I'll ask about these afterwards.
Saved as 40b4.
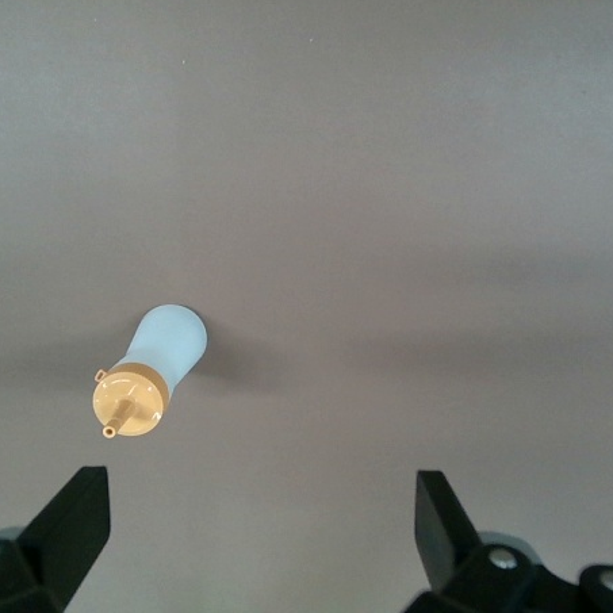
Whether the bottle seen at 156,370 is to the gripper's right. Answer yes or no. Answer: no
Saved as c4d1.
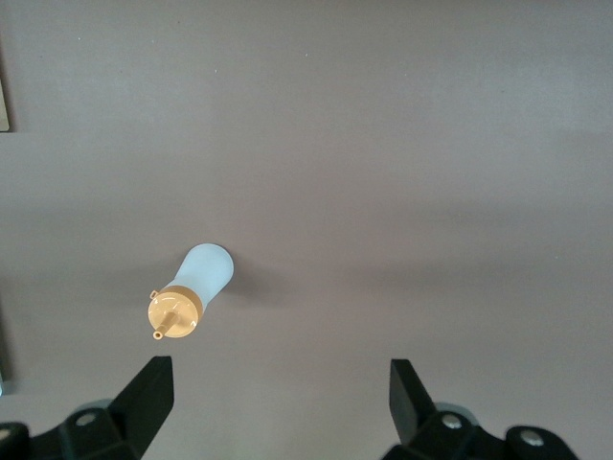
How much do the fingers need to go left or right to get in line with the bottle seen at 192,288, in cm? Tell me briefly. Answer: Roughly 11.4 centimeters left for the bottle seen at 192,288.
